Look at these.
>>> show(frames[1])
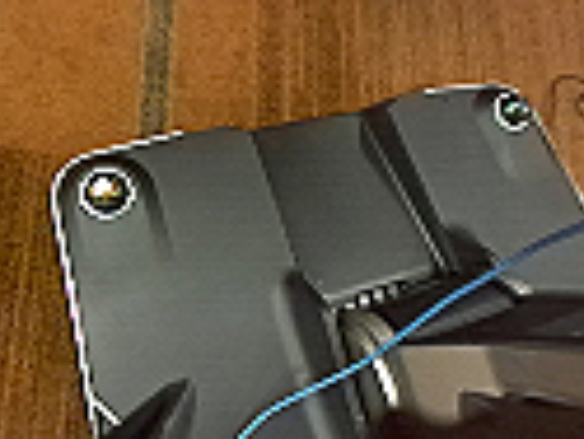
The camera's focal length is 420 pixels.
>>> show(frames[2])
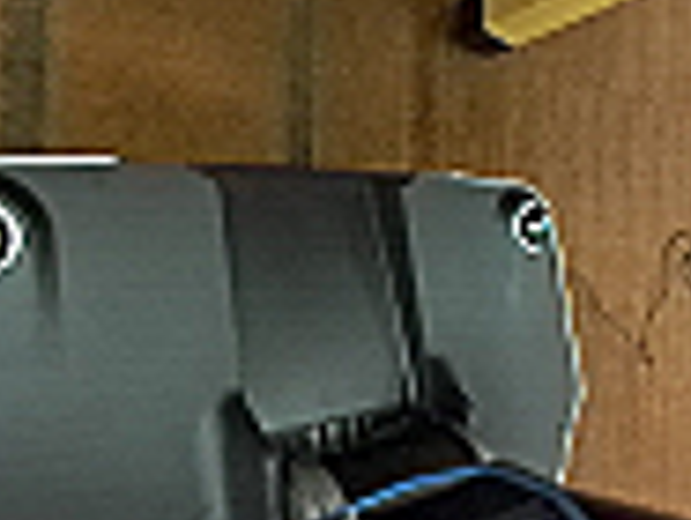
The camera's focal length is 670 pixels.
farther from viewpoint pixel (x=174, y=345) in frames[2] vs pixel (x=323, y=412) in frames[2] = Pixel (x=323, y=412) in frames[2]
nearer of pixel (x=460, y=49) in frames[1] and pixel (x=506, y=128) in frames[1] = Pixel (x=506, y=128) in frames[1]
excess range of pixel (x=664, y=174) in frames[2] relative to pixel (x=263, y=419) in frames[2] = 0.814 m
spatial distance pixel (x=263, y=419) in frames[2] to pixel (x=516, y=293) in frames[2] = 0.317 m
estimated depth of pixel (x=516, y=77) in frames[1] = 1.016 m
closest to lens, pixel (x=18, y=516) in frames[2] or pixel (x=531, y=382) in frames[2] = Pixel (x=18, y=516) in frames[2]
